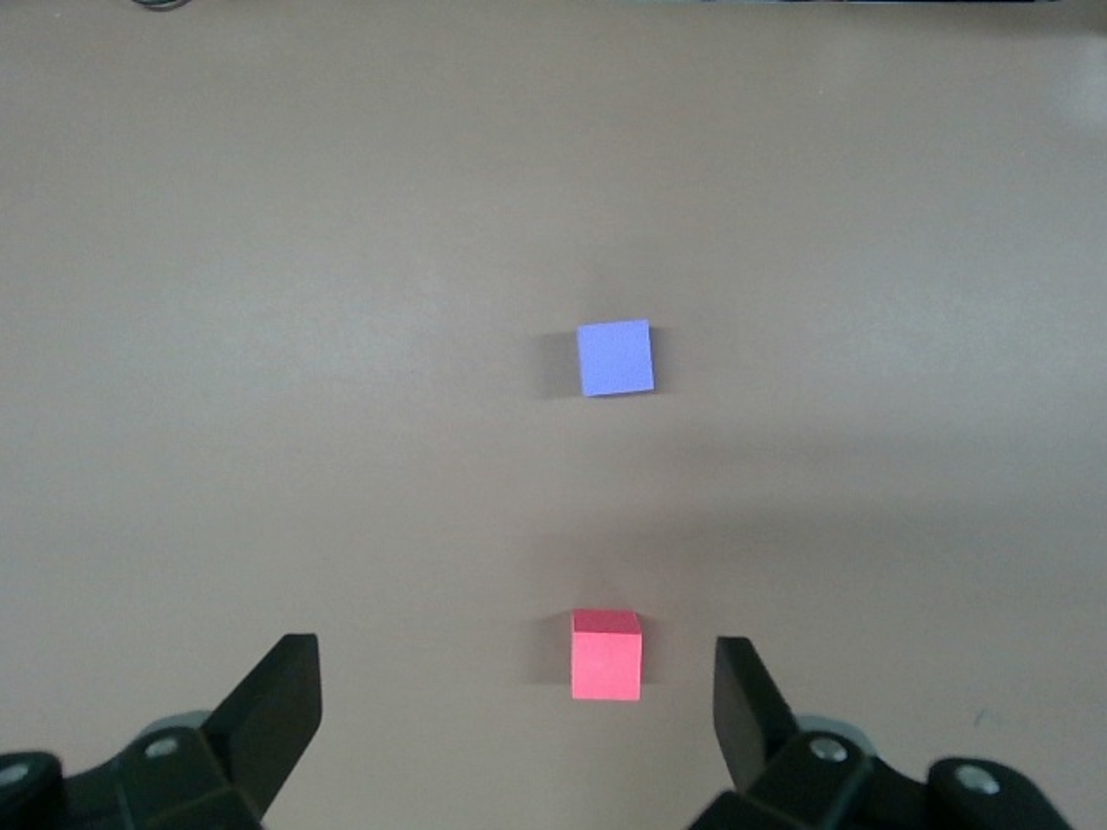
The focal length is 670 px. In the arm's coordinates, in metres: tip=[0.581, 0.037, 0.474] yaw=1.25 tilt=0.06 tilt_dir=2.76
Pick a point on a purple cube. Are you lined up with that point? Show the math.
Purple cube: pixel (618, 358)
Spot straight below the gripper: (547, 475)
Error right in the picture: about 0.064 m
Error up in the picture: about 0.107 m
Picture right, in the arm's axes = (cos(yaw), sin(yaw)) = (cos(1.25), sin(1.25)) = (0.315, 0.949)
Picture up, in the arm's axes = (-sin(yaw), cos(yaw)) = (-0.949, 0.315)
Move = error right * picture right + error up * picture up = 0.064 * (0.315, 0.949) + 0.107 * (-0.949, 0.315) = (-0.081, 0.094) m
New position = tip + move = (0.581, 0.037) + (-0.081, 0.094) = (0.500, 0.131) m
Distance to move = sqrt((-0.081)^2 + 0.094^2) = 0.124 m
Lined up (within 0.02 m)? 0.124 >= 0.02, so no
